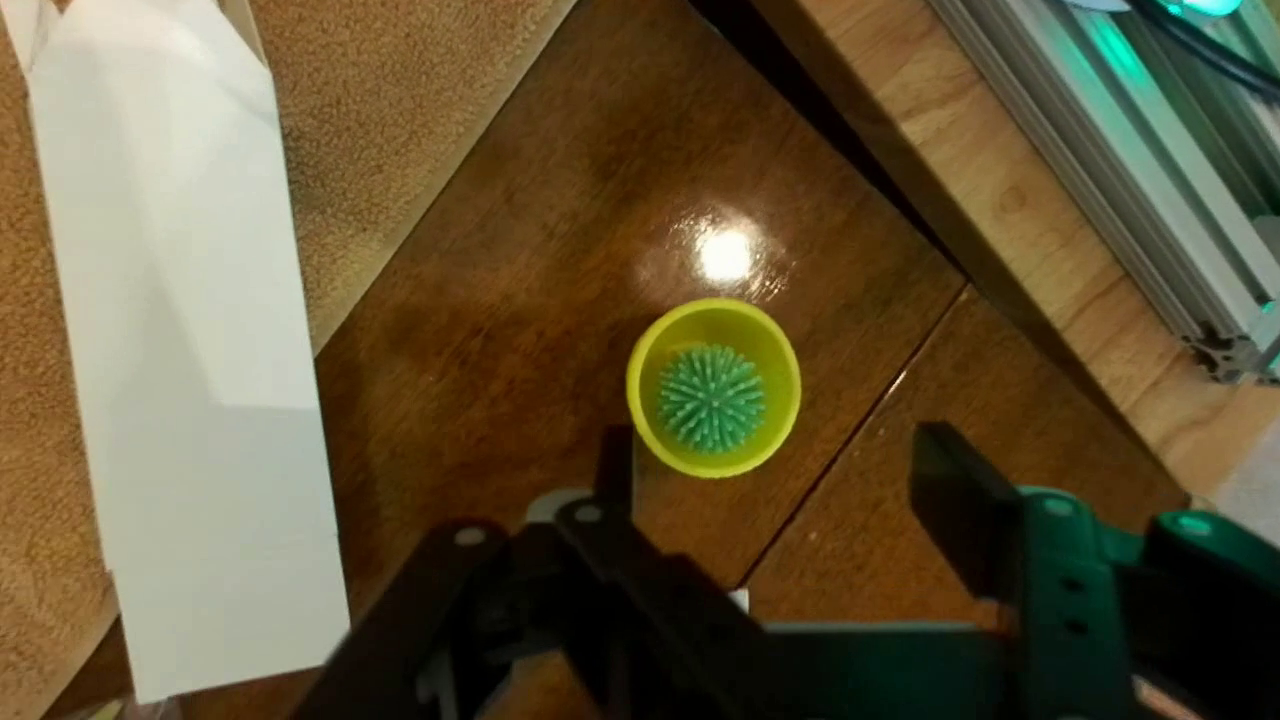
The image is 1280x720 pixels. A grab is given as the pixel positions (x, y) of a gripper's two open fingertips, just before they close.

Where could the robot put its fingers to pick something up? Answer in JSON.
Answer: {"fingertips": [[678, 493], [719, 272]]}

